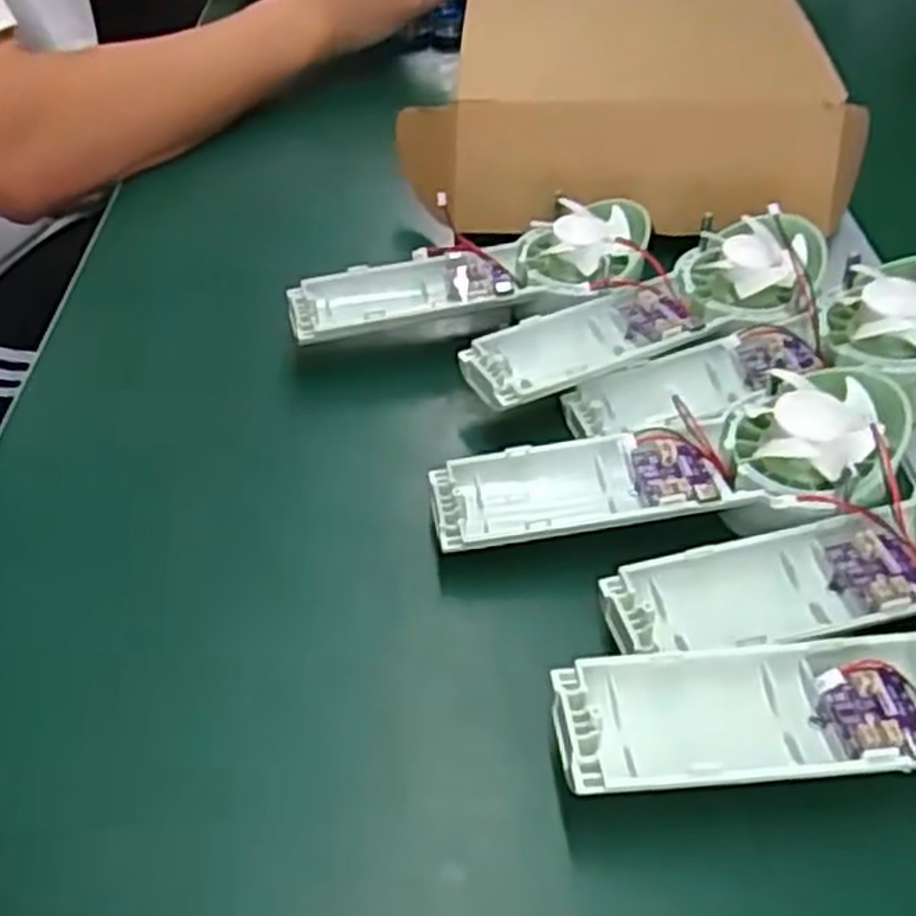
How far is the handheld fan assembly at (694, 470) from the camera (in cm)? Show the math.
Edge pixels: (429, 488), (847, 436)
True size ≈ 16.3 cm
Size in the image = sqrt((847 - 429)^2 + (488 - 436)^2) = 421 px
Focal length ≈ 940 px
Distance from the camera = focal length * true size / size in the image = 940 * 16.3 / 421 = 36.4 cm
